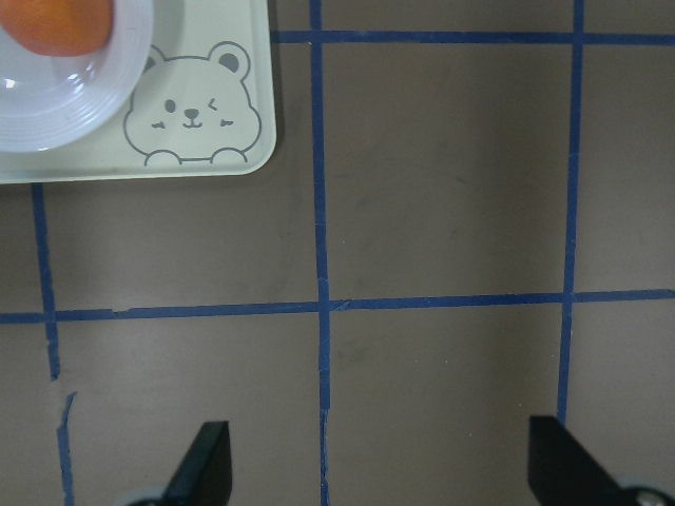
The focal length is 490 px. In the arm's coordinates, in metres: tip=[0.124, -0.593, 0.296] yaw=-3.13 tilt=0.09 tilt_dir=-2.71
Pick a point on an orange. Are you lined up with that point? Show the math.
Orange: at (50, 26)
Going straight down, the gripper lands at: (328, 291)
Gap right in the image ≈ -0.197 m
Gap up in the image ≈ 0.207 m
Image right, in the arm's axes = (cos(yaw), sin(yaw)) = (cos(-3.13), sin(-3.13)) = (-1.000, -0.012)
Image up, in the arm's axes = (-sin(yaw), cos(yaw)) = (0.012, -1.000)
Move = gap right × image right + gap up × image up = -0.197 × (-1.000, -0.012) + 0.207 × (0.012, -1.000) = (0.199, -0.205) m
New position = tip + move = (0.124, -0.593) + (0.199, -0.205) = (0.323, -0.798) m
Distance to move = √(0.199² + (-0.205)²) = 0.286 m
Lined up (within 0.02 m)? 0.286 ≥ 0.02, so no
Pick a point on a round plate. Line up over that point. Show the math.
Round plate: at (55, 97)
Going straight down, the gripper lands at: (328, 291)
Gap right in the image ≈ -0.226 m
Gap up in the image ≈ 0.174 m
Image right, in the arm's axes = (cos(yaw), sin(yaw)) = (cos(-3.13), sin(-3.13)) = (-1.000, -0.012)
Image up, in the arm's axes = (-sin(yaw), cos(yaw)) = (0.012, -1.000)
Move = gap right × image right + gap up × image up = -0.226 × (-1.000, -0.012) + 0.174 × (0.012, -1.000) = (0.228, -0.171) m
New position = tip + move = (0.124, -0.593) + (0.228, -0.171) = (0.352, -0.764) m
Distance to move = √(0.228² + (-0.171)²) = 0.285 m
Lined up before moving (within 0.02 m)? 0.285 ≥ 0.02, so no
